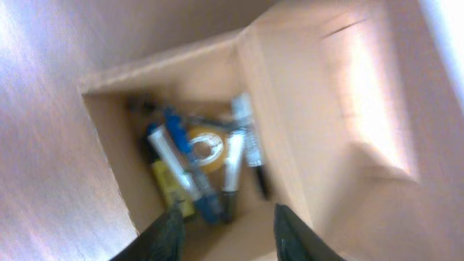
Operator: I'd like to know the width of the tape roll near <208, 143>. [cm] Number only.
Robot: 3.9
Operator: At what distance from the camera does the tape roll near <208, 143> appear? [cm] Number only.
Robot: 28.6
